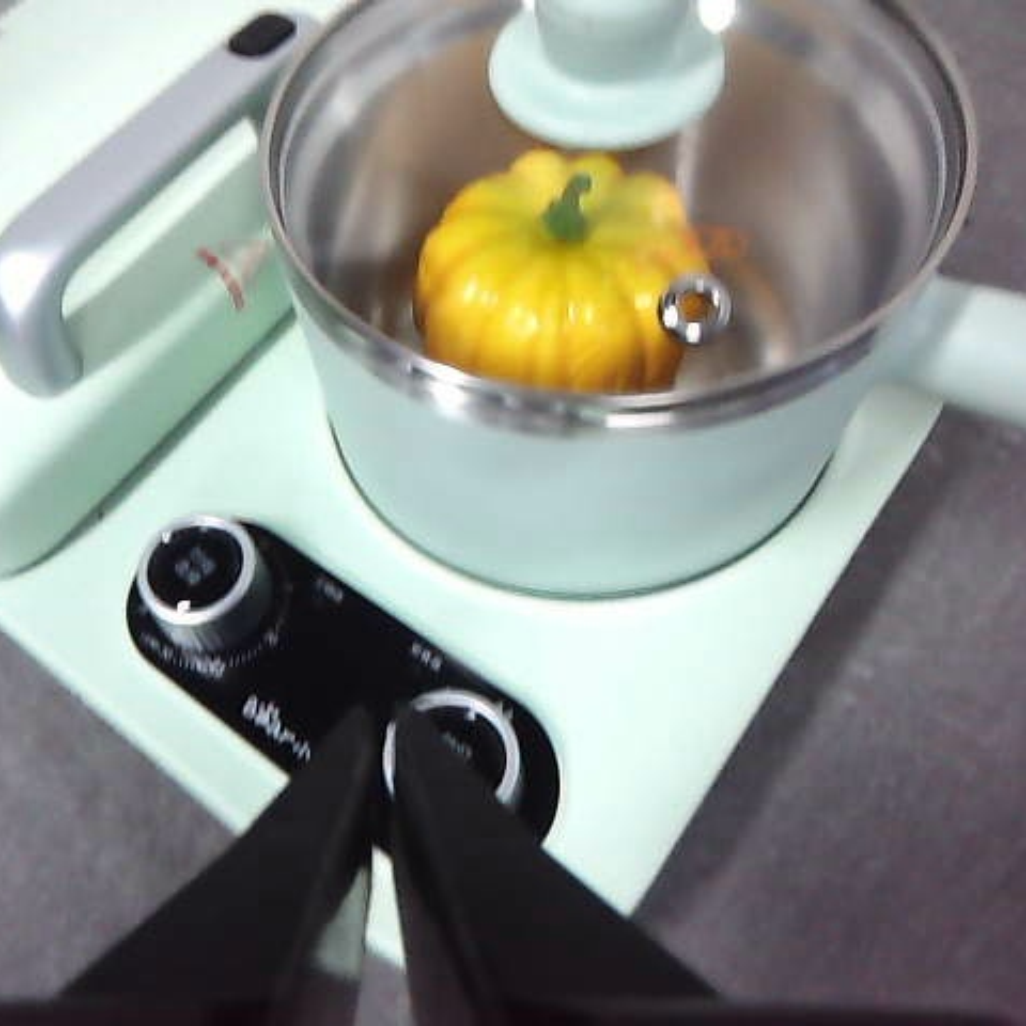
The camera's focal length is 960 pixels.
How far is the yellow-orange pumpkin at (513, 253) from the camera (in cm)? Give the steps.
True span ≈ 6.6 cm
Opposite edges: (436, 224), (657, 309)
Span in pixels = √((657 − 436)² + (309 − 224)²) = 237 px
Depth = focal length × true span / span in pixels = 960 × 6.6 / 237 = 26.7 cm
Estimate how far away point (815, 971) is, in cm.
26.4
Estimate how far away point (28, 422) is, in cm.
27.4
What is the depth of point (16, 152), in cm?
33.5
